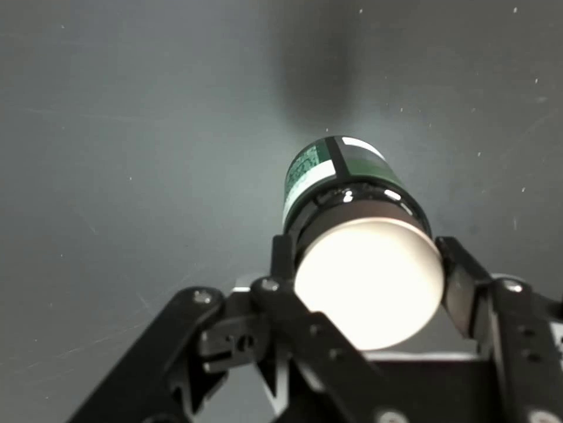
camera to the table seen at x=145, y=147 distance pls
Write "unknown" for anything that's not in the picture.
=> approximately 383 mm
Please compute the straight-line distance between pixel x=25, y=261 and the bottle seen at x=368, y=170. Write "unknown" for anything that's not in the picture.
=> approximately 384 mm
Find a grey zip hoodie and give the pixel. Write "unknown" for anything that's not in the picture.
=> unknown
